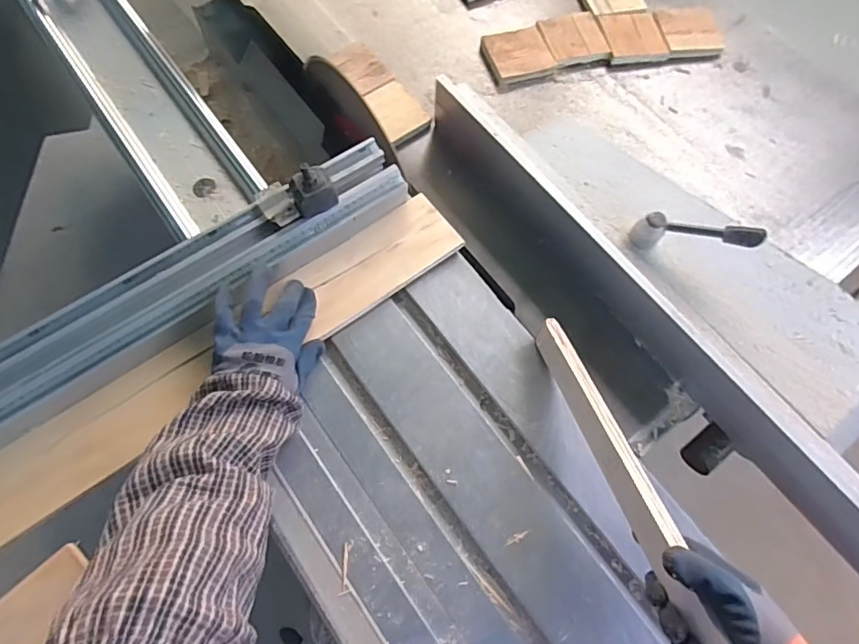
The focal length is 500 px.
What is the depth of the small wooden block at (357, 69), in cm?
73.7
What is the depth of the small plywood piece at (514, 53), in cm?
75.7
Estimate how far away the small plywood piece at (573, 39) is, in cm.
76.7
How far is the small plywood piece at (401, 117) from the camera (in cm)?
71.4
